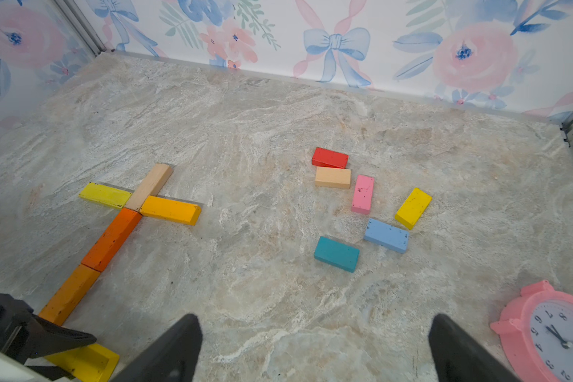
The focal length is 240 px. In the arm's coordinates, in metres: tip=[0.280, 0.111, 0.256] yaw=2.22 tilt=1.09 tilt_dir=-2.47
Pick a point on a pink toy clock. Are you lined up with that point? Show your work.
Pink toy clock: pixel (566, 352)
Spot straight below the gripper: (322, 360)
Error right in the picture ≈ 0.275 m
Error up in the picture ≈ 0.010 m
Picture right, in the arm's axes = (cos(yaw), sin(yaw)) = (cos(2.22), sin(2.22)) = (-0.605, 0.797)
Picture up, in the arm's axes = (-sin(yaw), cos(yaw)) = (-0.797, -0.605)
Move = error right × picture right + error up × picture up = 0.275 × (-0.605, 0.797) + 0.010 × (-0.797, -0.605) = (-0.174, 0.213) m
Target = tip + move = (0.280, 0.111) + (-0.174, 0.213) = (0.106, 0.324) m
Distance to move = √((-0.174)² + 0.213²) = 0.275 m
Lined up (within 0.02 m)? 0.275 ≥ 0.02, so no
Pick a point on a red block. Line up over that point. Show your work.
Red block: pixel (326, 158)
Spot straight below the gripper: (322, 360)
Error right in the picture ≈ 0.006 m
Error up in the picture ≈ 0.282 m
Picture right, in the arm's axes = (cos(yaw), sin(yaw)) = (cos(2.22), sin(2.22)) = (-0.605, 0.797)
Picture up, in the arm's axes = (-sin(yaw), cos(yaw)) = (-0.797, -0.605)
Move = error right × picture right + error up × picture up = 0.006 × (-0.605, 0.797) + 0.282 × (-0.797, -0.605) = (-0.228, -0.166) m
Target = tip + move = (0.280, 0.111) + (-0.228, -0.166) = (0.052, -0.055) m
Distance to move = √((-0.228)² + (-0.166)²) = 0.282 m
Lined up already (within 0.02 m)? 0.282 ≥ 0.02, so no
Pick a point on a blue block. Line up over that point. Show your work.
Blue block: pixel (334, 252)
Spot straight below the gripper: (322, 360)
Error right in the picture ≈ 0.016 m
Error up in the picture ≈ 0.120 m
Picture right, in the arm's axes = (cos(yaw), sin(yaw)) = (cos(2.22), sin(2.22)) = (-0.605, 0.797)
Picture up, in the arm's axes = (-sin(yaw), cos(yaw)) = (-0.797, -0.605)
Move = error right × picture right + error up × picture up = 0.016 × (-0.605, 0.797) + 0.120 × (-0.797, -0.605) = (-0.105, -0.060) m
Target = tip + move = (0.280, 0.111) + (-0.105, -0.060) = (0.175, 0.051) m
Distance to move = √((-0.105)² + (-0.060)²) = 0.121 m
Lined up already (within 0.02 m)? 0.121 ≥ 0.02, so no
